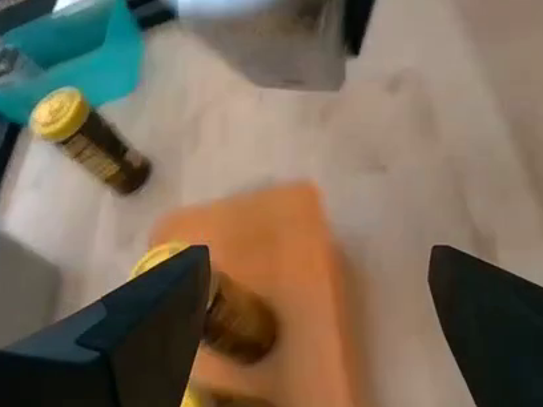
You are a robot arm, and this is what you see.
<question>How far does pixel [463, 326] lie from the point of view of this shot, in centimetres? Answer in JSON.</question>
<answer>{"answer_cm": 9.0}</answer>
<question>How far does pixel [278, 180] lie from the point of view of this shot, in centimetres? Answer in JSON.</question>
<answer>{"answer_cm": 37.6}</answer>
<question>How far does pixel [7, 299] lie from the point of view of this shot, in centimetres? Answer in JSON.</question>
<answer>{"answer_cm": 35.1}</answer>
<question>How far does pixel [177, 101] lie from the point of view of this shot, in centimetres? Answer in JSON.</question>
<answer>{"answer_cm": 47.7}</answer>
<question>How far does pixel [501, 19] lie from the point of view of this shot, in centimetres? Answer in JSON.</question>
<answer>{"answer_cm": 37.4}</answer>
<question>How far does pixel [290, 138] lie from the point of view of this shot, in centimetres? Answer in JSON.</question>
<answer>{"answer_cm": 39.4}</answer>
